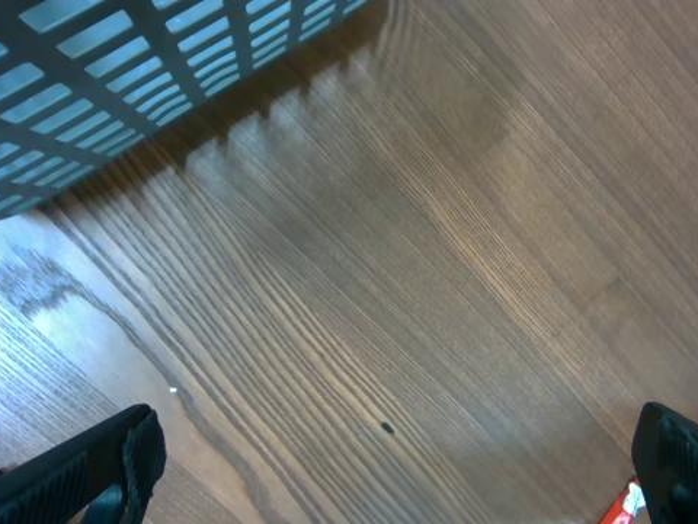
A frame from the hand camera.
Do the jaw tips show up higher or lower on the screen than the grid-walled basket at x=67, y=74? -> lower
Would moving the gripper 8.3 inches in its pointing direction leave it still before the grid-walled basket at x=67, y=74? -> nope
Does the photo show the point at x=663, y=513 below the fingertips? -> yep
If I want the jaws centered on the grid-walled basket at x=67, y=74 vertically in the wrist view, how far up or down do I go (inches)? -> up: 2.3 inches
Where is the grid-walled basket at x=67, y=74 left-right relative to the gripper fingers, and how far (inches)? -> left: 5.0 inches
